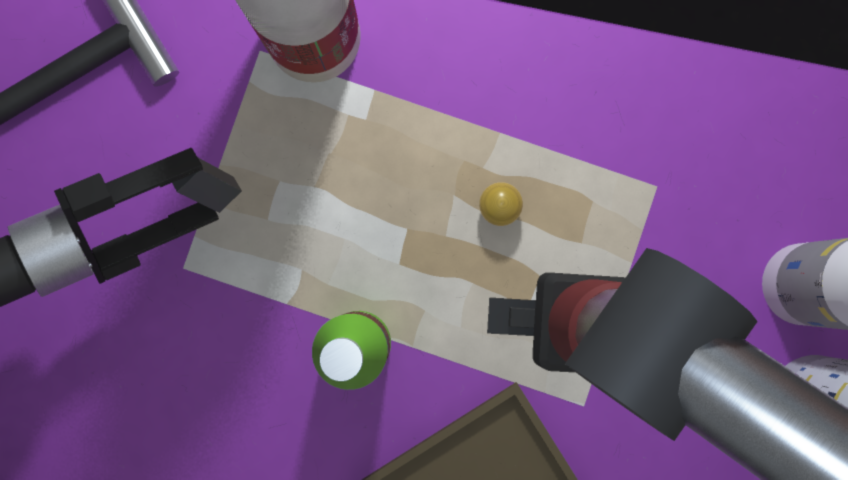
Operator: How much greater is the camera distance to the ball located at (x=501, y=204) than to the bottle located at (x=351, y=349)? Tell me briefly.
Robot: The ball located at (x=501, y=204) sits 20 cm further back.
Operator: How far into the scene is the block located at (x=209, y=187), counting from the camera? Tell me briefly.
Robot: Depth: 91 cm.
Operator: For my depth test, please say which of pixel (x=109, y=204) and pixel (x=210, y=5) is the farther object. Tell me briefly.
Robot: Pixel (x=210, y=5), by depth.
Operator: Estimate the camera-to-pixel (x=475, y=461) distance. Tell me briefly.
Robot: I'd say 100 cm.
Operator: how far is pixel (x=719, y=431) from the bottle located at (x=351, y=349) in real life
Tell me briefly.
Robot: About 35 cm.
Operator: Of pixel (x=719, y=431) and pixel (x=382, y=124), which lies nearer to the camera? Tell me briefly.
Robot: Pixel (x=719, y=431) is nearer the lens.
